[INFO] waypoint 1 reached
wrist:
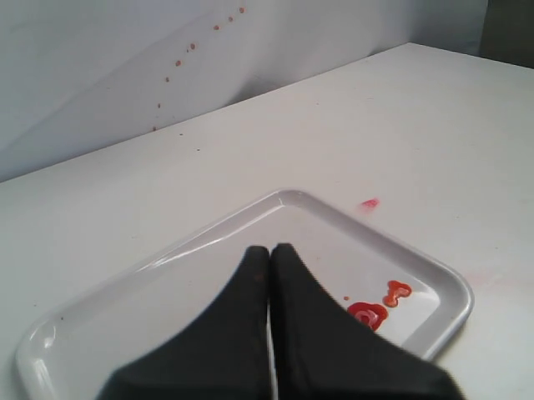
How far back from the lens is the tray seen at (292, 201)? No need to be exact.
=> Close to 0.40 m.
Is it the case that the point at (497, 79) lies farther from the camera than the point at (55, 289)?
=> yes
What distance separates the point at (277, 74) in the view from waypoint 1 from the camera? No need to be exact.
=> 0.66 m or so.
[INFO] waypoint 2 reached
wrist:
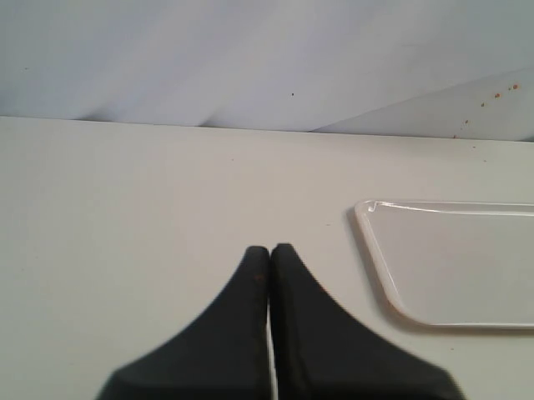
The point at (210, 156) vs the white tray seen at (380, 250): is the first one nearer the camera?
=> no
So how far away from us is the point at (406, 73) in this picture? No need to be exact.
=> Maybe 0.66 m.
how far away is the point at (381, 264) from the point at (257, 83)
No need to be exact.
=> About 0.37 m, straight-line.
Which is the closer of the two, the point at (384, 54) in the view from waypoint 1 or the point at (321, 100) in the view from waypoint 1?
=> The point at (321, 100) in the view from waypoint 1 is nearer.
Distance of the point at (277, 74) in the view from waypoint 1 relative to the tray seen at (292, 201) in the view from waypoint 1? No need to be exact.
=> Best guess: 0.33 m.
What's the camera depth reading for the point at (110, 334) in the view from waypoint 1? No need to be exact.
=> The point at (110, 334) in the view from waypoint 1 sits about 0.28 m away.
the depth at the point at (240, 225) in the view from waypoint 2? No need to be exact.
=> 0.46 m from the camera.
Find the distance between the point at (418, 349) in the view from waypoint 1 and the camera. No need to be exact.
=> Approximately 0.26 m.
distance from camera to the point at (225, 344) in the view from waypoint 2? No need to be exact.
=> Depth: 0.07 m.
